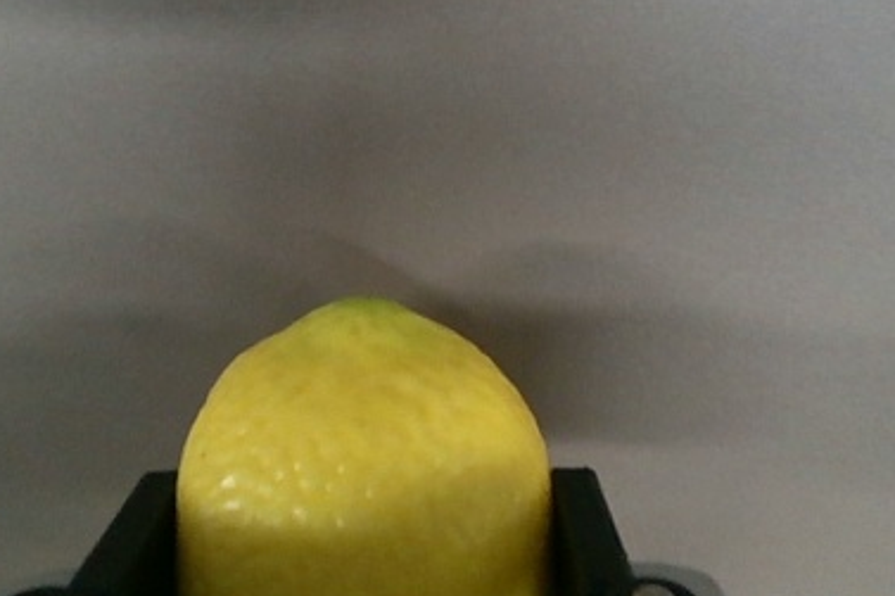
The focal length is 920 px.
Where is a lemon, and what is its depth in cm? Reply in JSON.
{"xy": [364, 476], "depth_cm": 13.0}
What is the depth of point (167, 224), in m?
0.18
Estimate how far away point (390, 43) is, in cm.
17.0
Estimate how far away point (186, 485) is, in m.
0.14
